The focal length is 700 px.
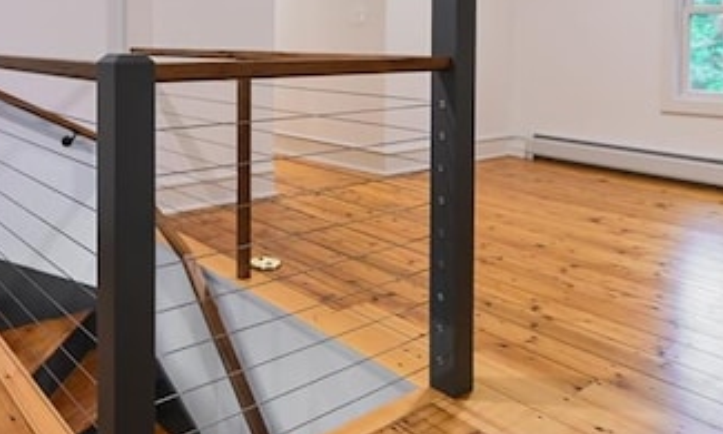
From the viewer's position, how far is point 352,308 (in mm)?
2454

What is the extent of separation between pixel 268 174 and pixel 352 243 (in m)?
0.96

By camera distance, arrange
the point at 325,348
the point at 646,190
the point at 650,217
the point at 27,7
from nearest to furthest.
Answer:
the point at 325,348 → the point at 27,7 → the point at 650,217 → the point at 646,190

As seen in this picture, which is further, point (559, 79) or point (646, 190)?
point (559, 79)

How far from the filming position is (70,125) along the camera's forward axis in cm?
268

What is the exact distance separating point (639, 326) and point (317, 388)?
106 centimetres

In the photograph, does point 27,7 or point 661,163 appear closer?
point 27,7

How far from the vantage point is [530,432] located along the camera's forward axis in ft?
5.68

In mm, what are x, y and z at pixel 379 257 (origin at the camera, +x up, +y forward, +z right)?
(-161, 3052, 66)

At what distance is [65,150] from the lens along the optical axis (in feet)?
10.5

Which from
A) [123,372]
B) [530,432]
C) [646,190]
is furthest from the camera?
[646,190]

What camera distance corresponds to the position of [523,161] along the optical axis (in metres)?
5.60

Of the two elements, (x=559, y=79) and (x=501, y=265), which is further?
(x=559, y=79)

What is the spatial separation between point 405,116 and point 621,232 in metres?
1.79

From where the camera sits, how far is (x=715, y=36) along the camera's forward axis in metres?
4.74

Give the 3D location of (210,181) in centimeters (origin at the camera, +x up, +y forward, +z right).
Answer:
(19, 358, -79)

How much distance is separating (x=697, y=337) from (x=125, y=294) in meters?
1.86

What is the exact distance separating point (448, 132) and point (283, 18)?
4.12 meters

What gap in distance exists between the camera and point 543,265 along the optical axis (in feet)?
9.91

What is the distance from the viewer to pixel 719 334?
2371mm

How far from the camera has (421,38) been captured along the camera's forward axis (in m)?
4.87

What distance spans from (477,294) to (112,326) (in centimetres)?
167

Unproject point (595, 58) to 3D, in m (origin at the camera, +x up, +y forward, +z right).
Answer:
(1.17, 5.23, 1.69)
